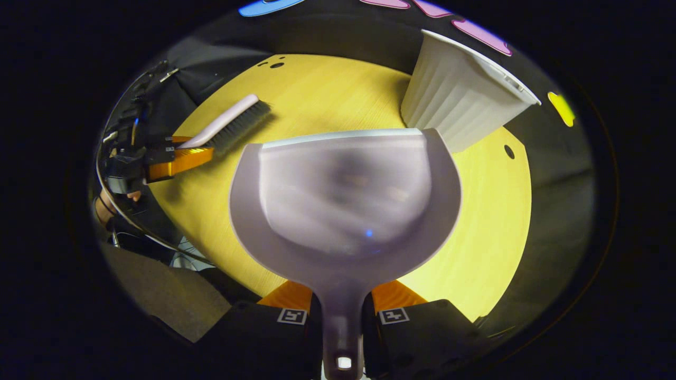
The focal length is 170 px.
- does the bin @ x=465, y=100 sit closer to the lens than the spot at pixel x=329, y=75 does
Options: No | Yes
- Yes
- does the spot at pixel x=336, y=112 sit closer to the lens than the spot at pixel x=448, y=275 does
Options: No | Yes
- No
- does the spot at pixel x=294, y=108 sit closer to the lens than the spot at pixel x=260, y=292 does
Options: No | Yes
- No
